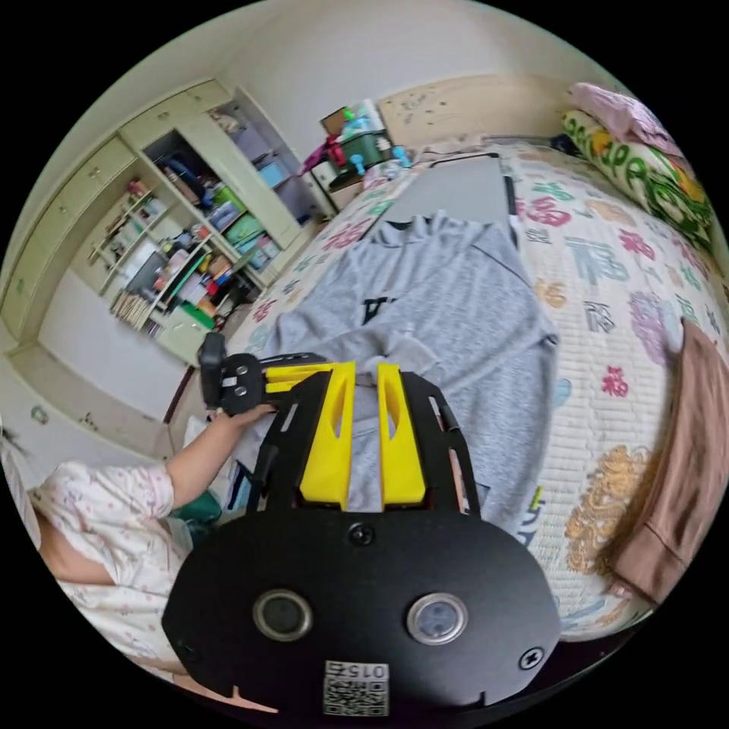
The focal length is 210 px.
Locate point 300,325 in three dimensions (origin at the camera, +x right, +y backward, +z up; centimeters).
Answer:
(-22.5, -78.1, 18.2)

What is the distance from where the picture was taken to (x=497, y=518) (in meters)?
0.264

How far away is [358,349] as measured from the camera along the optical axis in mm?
561

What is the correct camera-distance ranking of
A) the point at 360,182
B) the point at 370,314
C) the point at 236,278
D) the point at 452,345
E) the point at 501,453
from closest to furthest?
the point at 501,453 → the point at 452,345 → the point at 370,314 → the point at 360,182 → the point at 236,278

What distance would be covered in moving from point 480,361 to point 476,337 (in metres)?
0.060

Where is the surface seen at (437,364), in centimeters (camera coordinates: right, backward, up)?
(16.3, -43.7, 1.9)

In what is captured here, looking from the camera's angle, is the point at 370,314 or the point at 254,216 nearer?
the point at 370,314

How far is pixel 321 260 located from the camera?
1.064 m

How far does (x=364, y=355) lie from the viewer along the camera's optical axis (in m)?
0.537

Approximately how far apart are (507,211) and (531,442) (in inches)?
32.71

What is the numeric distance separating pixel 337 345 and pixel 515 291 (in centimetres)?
49.3

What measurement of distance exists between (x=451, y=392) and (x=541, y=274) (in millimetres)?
413

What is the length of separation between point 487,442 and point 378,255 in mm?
738

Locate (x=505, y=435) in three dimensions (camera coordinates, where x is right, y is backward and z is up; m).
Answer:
(0.261, -0.325, -0.111)

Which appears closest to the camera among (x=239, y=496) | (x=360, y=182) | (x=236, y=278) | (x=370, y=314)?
(x=370, y=314)

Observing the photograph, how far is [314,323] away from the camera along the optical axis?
71.5 cm

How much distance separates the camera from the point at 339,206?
246.5 centimetres

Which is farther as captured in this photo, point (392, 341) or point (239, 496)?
point (239, 496)

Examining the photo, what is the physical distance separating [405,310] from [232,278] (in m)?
3.525

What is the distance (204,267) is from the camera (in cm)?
274.4

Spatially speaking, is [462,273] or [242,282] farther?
[242,282]

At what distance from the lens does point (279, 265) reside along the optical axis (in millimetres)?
3356

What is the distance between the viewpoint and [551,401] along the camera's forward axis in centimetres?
29.9
